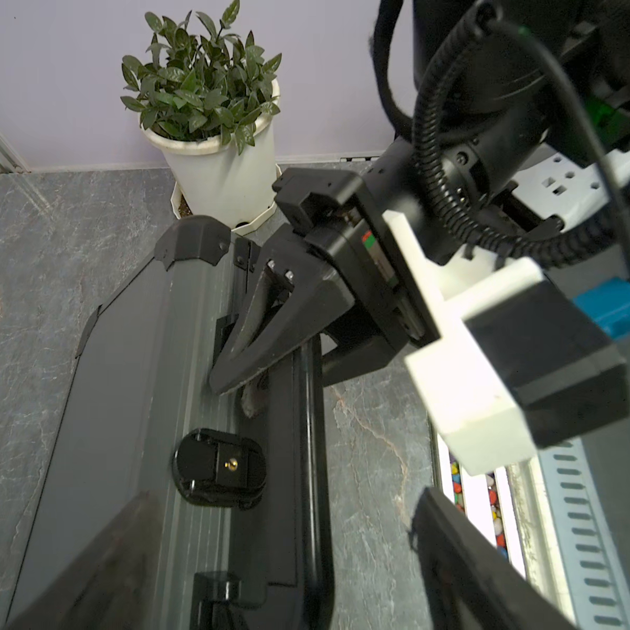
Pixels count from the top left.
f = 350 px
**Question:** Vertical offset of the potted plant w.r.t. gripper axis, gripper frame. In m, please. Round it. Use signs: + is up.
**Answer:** +0.12

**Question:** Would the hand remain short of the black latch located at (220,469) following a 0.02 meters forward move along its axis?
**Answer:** Yep.

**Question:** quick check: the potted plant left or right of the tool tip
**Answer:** left

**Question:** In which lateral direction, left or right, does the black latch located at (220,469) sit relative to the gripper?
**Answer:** left

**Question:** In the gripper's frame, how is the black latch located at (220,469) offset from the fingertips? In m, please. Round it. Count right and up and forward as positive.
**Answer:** (-0.03, -0.04, +0.04)

